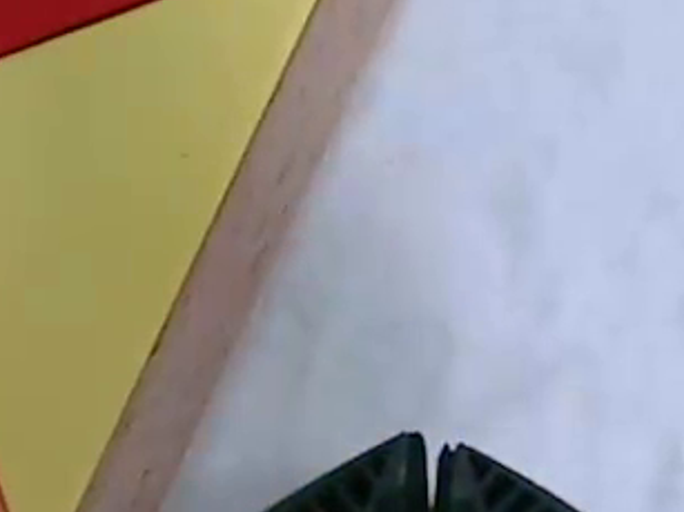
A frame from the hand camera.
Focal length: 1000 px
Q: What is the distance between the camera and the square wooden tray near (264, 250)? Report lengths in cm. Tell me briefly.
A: Looking through the camera, the square wooden tray near (264, 250) is about 14.3 centimeters away.
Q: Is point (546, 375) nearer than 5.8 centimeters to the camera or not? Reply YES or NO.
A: NO
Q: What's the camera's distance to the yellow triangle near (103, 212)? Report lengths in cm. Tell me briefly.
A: The range from the camera to the yellow triangle near (103, 212) is 14.5 centimeters.
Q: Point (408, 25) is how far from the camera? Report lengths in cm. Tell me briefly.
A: The camera sees point (408, 25) at a depth of 15.0 centimeters.
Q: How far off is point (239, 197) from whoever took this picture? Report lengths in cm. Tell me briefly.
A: Point (239, 197) has a depth from the camera of 14.4 centimeters.
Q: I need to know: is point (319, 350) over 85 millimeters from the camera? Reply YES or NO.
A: YES
